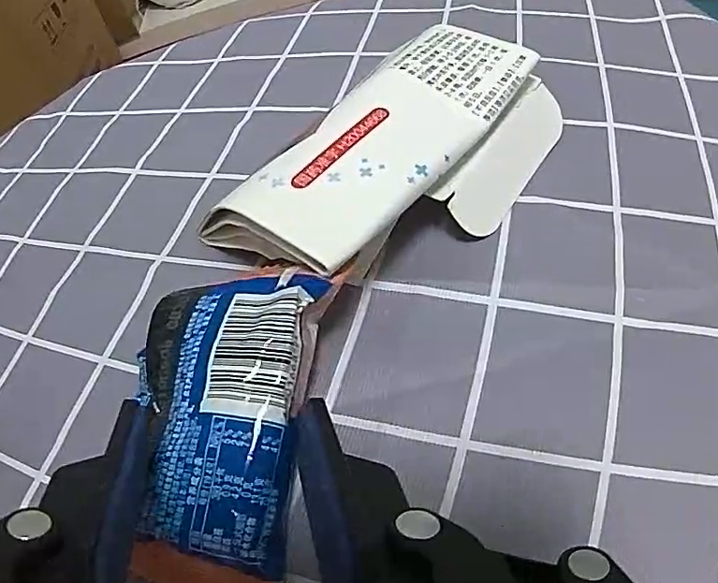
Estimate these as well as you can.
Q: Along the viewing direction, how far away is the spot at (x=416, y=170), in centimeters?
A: 14.4 centimeters
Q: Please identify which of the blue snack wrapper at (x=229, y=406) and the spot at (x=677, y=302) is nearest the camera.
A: The blue snack wrapper at (x=229, y=406)
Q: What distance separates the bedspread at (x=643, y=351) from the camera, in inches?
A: 5.1 inches
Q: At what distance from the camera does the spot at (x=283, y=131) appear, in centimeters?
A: 20.3 centimeters
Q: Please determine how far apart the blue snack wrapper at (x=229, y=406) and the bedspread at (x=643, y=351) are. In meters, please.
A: 0.099 meters
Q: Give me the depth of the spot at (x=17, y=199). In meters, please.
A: 0.208 meters
